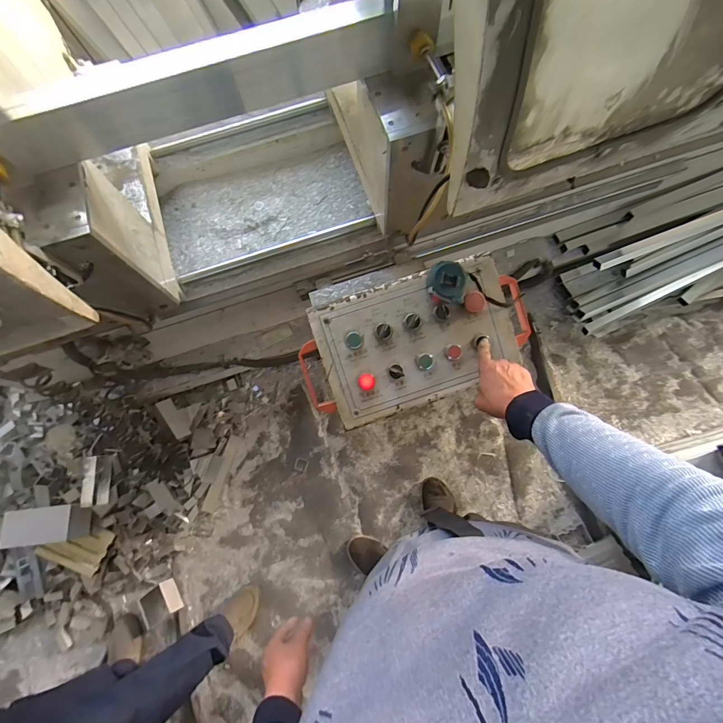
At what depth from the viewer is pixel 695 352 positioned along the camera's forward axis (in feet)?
4.650

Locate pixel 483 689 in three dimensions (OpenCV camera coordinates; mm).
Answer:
(64, 171, 200)

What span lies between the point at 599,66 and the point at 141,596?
1652 mm

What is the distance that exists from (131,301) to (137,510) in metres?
0.765

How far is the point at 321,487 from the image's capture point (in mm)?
1324

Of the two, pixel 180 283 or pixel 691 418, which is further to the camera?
pixel 691 418

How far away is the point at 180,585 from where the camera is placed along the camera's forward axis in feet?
4.051

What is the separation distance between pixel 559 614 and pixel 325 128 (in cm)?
128.5

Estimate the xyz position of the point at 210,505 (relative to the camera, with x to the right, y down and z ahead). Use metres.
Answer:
(-0.510, 0.487, 1.296)

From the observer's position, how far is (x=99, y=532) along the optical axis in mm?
1160

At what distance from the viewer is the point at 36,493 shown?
3.680ft

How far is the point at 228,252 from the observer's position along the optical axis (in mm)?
1139

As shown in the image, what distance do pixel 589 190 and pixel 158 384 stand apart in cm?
148.3

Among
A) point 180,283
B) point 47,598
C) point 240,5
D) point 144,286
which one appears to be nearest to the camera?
point 144,286

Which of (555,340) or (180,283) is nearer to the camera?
(180,283)

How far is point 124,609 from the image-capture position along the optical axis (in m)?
1.218

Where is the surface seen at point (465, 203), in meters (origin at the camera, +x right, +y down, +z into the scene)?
(0.160, -0.243, 0.592)

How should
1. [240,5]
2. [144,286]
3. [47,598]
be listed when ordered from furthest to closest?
[240,5]
[47,598]
[144,286]

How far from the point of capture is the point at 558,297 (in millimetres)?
1425

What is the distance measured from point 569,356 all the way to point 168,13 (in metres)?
1.953

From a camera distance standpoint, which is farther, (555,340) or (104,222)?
(555,340)

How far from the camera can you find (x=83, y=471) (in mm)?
1157

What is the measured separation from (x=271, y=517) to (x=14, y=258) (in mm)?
1062
